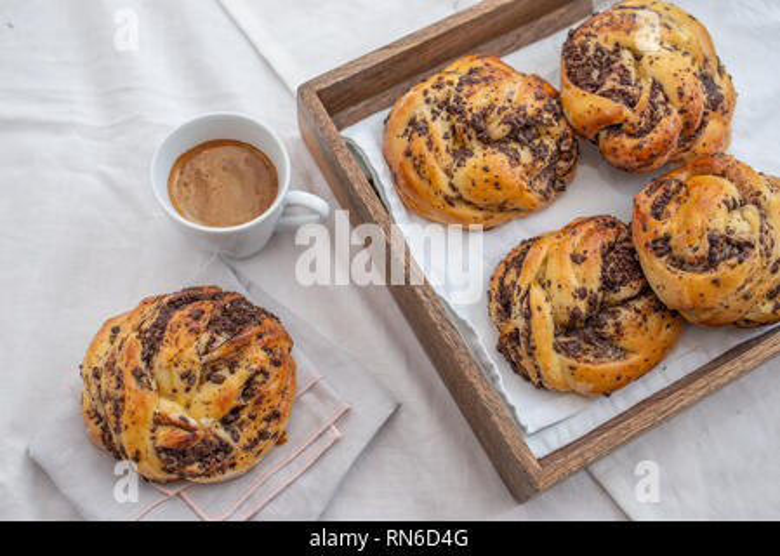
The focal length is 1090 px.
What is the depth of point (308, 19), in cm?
63.9
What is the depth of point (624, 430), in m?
0.520
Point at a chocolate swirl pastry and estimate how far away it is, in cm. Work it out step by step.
Location: (190, 386)
Edges: (82, 405), (294, 367)
Apparent size = sqrt((294 - 82)^2 + (405 - 367)^2) = 215 px
True size: about 10.3 cm
Distance from the camera = focal length * true size / apparent size = 1090 * 10.3 / 215 = 52.2 cm
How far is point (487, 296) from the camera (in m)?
0.558
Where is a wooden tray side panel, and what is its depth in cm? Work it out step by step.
Location: (424, 310)
Edges: (299, 98), (532, 494)
Apparent size = sqrt((532 - 299)^2 + (494 - 98)^2) = 459 px
True size: about 22.7 cm
Distance from the camera = focal length * true size / apparent size = 1090 * 22.7 / 459 = 53.9 cm
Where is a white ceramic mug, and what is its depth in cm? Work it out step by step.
Location: (264, 221)
Edges: (169, 136), (297, 226)
Apparent size = sqrt((297 - 169)^2 + (226 - 136)^2) = 156 px
True size: about 8.0 cm
Distance from the camera = focal length * true size / apparent size = 1090 * 8.0 / 156 = 55.9 cm
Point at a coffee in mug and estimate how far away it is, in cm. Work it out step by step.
Location: (223, 183)
Edges: (169, 188), (277, 179)
Apparent size = sqrt((277 - 169)^2 + (188 - 179)^2) = 108 px
True size: about 5.6 cm
Distance from the camera = focal length * true size / apparent size = 1090 * 5.6 / 108 = 56.5 cm
